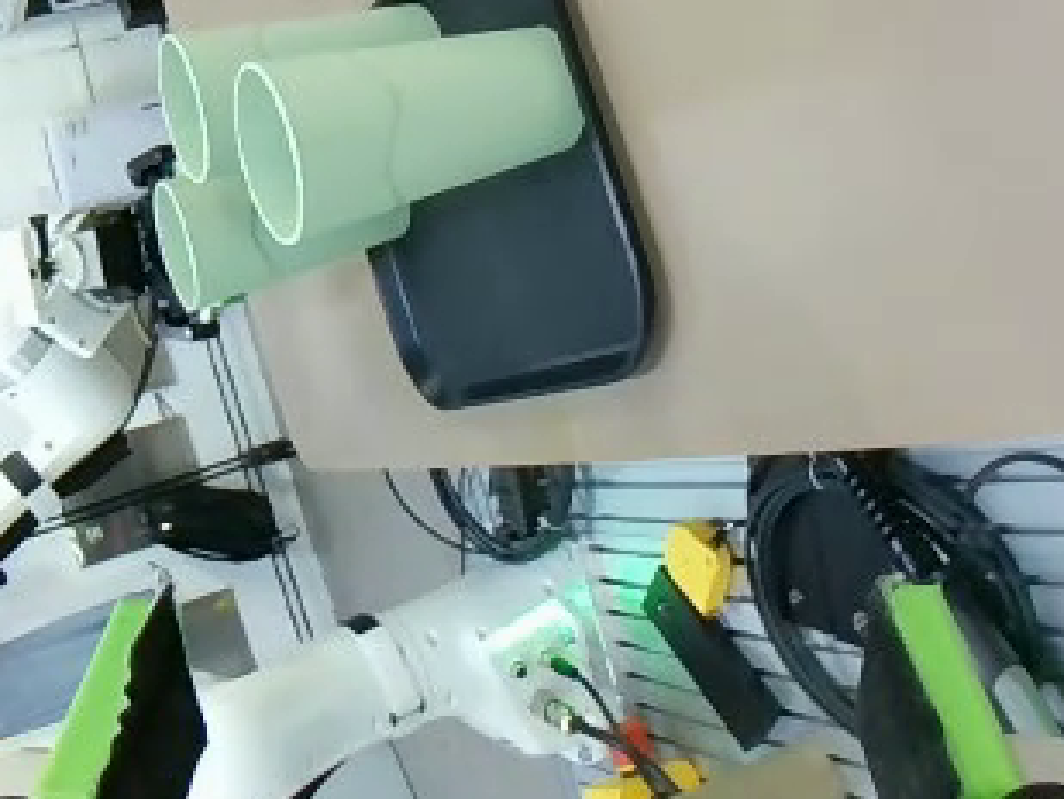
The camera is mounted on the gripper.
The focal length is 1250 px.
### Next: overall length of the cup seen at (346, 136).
0.167 m

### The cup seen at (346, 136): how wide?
0.071 m

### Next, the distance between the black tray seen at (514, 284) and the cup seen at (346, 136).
0.213 m

